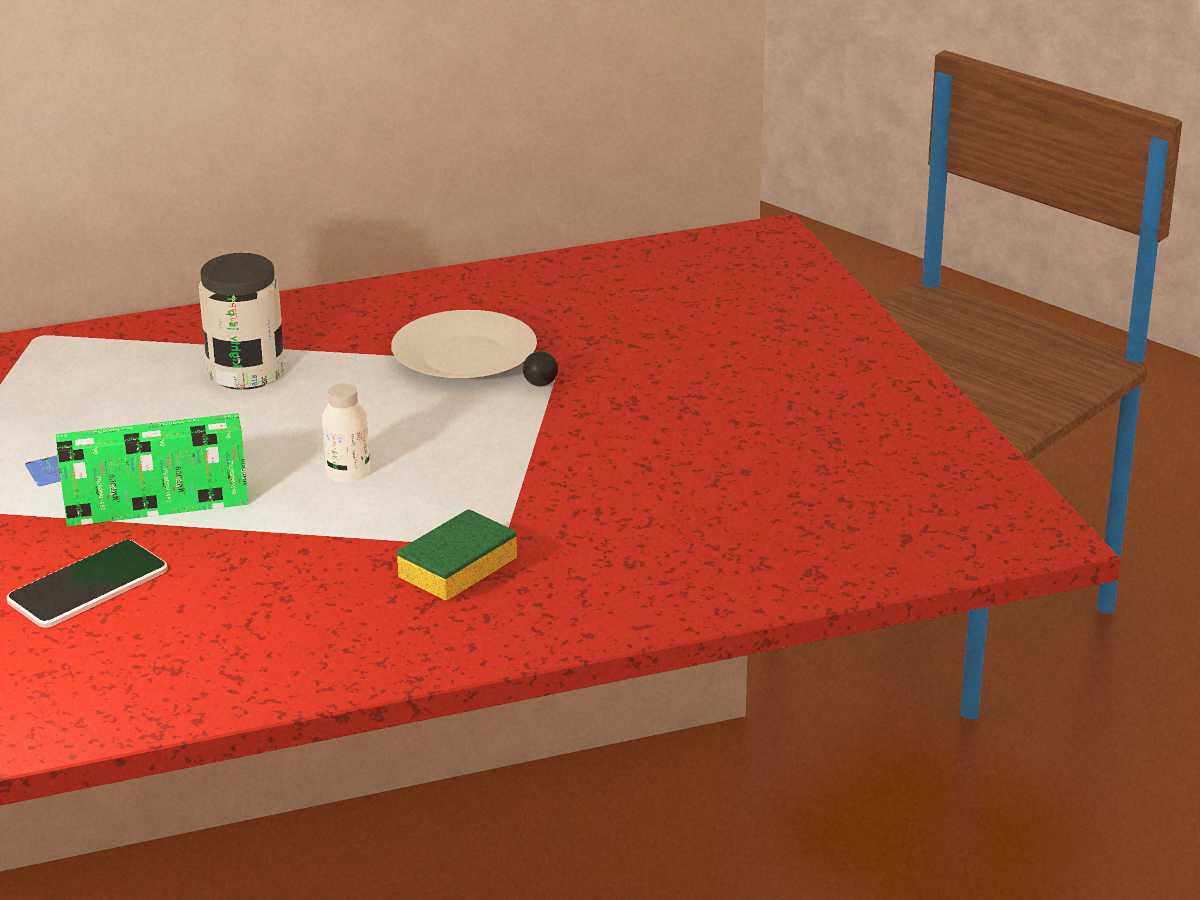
### Please determine how far apart the bottle at x=345, y=435 and the plate at x=463, y=343 are. In feet, please. Roughly is fine.
About 1 foot apart.

### Am I right that the point at x=1009, y=844 is closer to the camera than the bottle at x=345, y=435, or not?
No

### Check if the point at x=1158, y=146 is closer to camera than the jar at x=241, y=321.
No

### quick check: the ball at x=540, y=368 or the point at x=1050, y=75 closer to cam?
The closer one is the ball at x=540, y=368.

### Between the plate at x=463, y=343 and the point at x=560, y=727, which is nearer the lens?
The nearer one is the plate at x=463, y=343.

